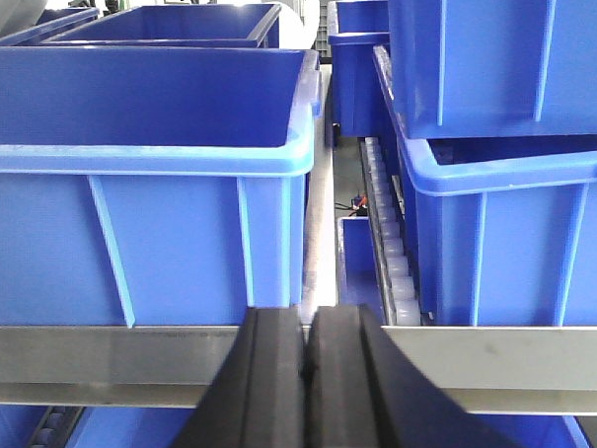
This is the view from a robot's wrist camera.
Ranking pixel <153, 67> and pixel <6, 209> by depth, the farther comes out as pixel <153, 67>.
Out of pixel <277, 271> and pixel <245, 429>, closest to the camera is pixel <245, 429>.
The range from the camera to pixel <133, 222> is 13.7 in.
